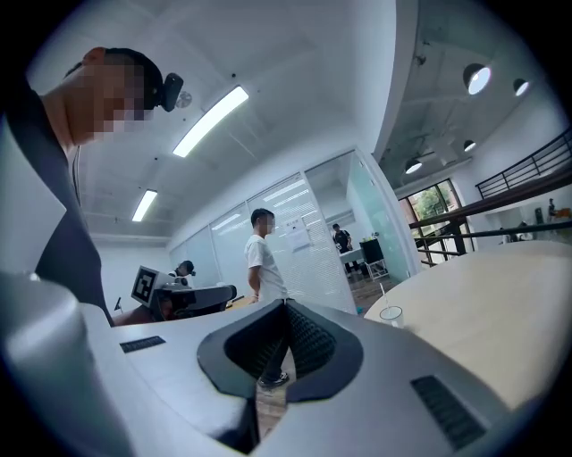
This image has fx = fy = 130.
whats closer to the camera the surface at [233, 262] or the ceiling strip light located at [210, 121] The ceiling strip light located at [210, 121]
Please report how much more distance separates the camera from the surface at [341, 147] than from the surface at [214, 310]. Answer in cm. Roughly 158 centimeters
For my depth test, please say which of the surface at [195, 235] and the surface at [390, 311] is the farther object. The surface at [195, 235]
